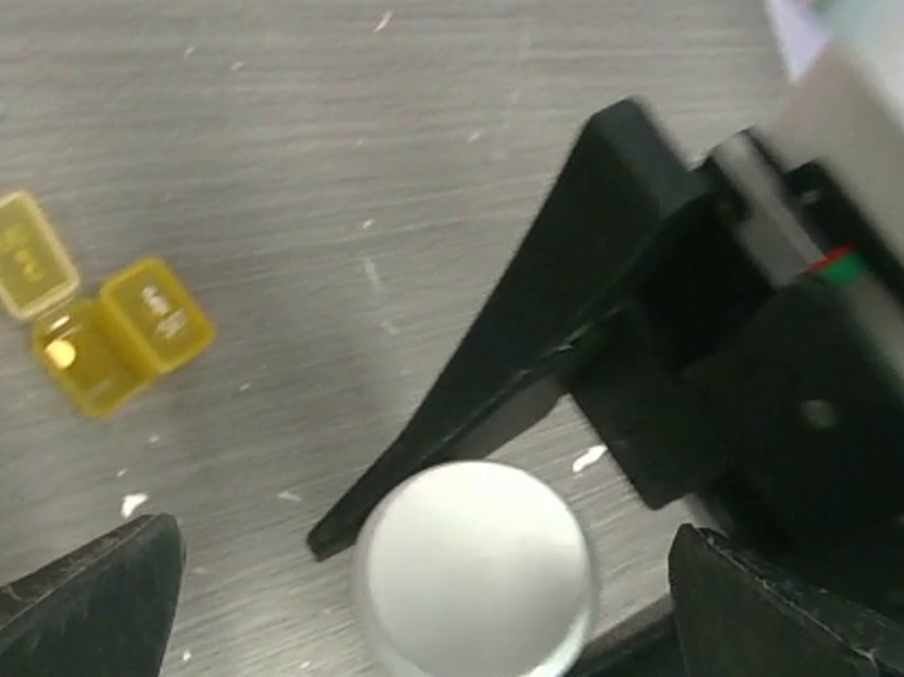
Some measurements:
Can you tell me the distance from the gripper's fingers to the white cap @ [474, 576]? 1 cm
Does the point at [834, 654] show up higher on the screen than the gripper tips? no
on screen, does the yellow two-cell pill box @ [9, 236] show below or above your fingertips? above
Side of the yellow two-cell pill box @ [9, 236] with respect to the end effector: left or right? left
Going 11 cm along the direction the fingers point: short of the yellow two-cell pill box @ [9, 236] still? yes
